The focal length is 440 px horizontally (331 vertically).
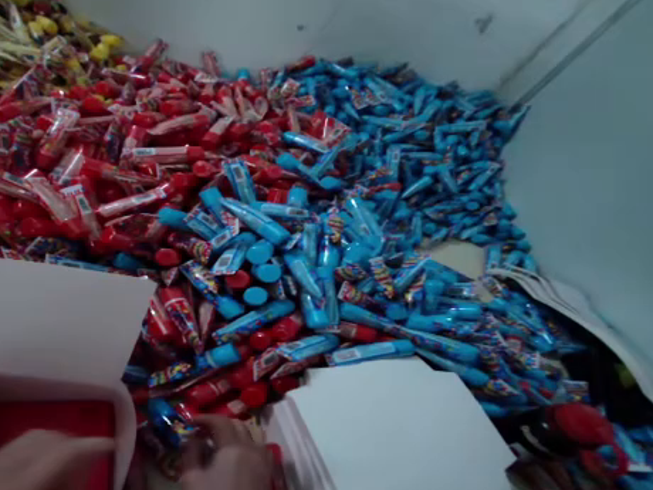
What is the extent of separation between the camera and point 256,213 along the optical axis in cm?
55.1

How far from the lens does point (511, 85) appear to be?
4.481 ft

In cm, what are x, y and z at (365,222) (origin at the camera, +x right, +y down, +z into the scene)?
(5.1, -4.1, 73.0)

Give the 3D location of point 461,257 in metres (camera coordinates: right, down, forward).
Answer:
(0.284, 0.045, 1.087)

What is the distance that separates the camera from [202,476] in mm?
320

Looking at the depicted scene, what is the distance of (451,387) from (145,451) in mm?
365

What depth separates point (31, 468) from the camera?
0.180m

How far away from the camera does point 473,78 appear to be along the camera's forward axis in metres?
1.356

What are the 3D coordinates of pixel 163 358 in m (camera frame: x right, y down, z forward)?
(-0.184, 0.170, 0.458)

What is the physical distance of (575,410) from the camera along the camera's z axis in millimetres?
528

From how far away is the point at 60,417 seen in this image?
35.6cm

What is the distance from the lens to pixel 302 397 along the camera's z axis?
0.458 m

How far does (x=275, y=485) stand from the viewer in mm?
418
